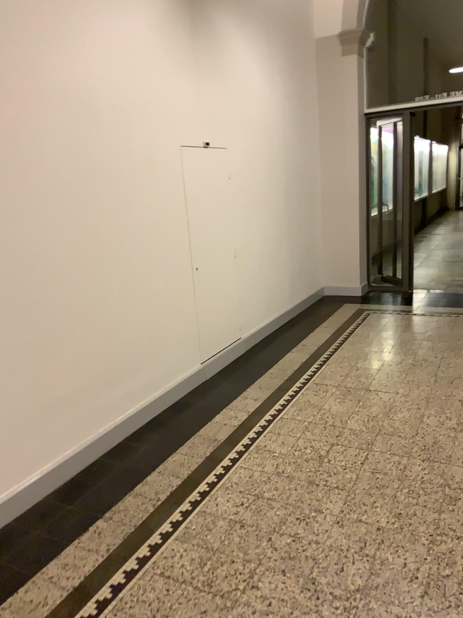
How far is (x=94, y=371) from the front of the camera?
2908mm

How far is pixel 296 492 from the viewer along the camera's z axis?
244 cm

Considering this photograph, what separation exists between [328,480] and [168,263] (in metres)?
1.78

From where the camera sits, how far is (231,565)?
2.00 metres

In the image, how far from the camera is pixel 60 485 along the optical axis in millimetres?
2631

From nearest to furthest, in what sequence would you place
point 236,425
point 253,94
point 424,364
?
point 236,425, point 424,364, point 253,94

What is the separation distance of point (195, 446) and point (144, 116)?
2035mm

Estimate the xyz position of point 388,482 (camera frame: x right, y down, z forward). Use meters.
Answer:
(0.76, 0.87, 2.46)

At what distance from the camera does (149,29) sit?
3191mm

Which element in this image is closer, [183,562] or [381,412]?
[183,562]

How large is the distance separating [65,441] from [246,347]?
6.98 feet

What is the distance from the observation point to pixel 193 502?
2.43 meters

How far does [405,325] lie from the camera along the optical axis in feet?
15.8

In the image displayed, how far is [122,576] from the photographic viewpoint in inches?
78.0

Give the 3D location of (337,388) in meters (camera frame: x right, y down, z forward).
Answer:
(0.75, 0.61, 3.59)

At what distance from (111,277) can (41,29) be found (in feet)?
4.29

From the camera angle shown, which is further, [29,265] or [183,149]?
[183,149]

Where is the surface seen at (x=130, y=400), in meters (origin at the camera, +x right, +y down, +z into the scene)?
(-0.64, 0.62, 3.24)

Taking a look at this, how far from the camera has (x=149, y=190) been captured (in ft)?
10.8

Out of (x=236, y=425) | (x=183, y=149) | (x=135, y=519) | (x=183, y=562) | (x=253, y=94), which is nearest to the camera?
(x=183, y=562)

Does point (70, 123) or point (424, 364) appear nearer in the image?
point (70, 123)

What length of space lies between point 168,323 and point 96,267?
823 millimetres

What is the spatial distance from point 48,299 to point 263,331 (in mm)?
2659
